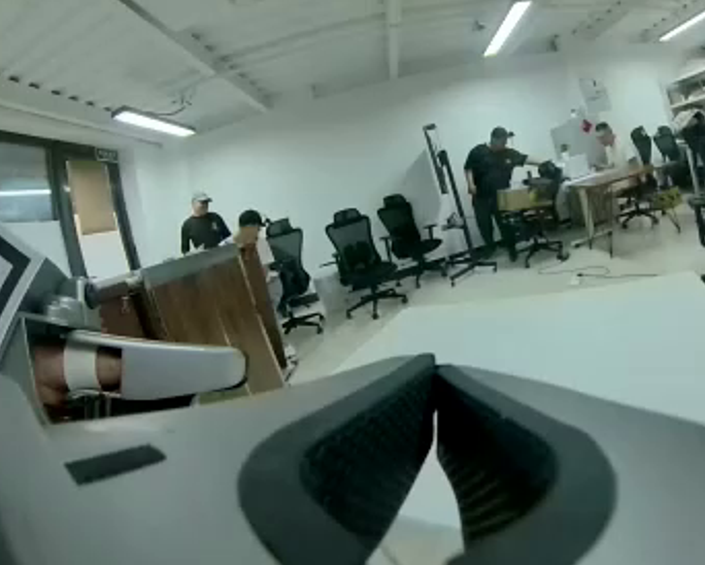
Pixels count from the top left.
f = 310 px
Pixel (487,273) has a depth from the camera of 3.16 metres.
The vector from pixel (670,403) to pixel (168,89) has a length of 4.23 metres.
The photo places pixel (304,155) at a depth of 3.91 metres.
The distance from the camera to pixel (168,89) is 2.91 metres.
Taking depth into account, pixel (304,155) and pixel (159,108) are 1.91 metres apart.
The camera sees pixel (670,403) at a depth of 0.27 metres.
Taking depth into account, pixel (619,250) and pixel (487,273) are 1.39 metres apart.
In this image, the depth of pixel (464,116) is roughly 3.43 metres.
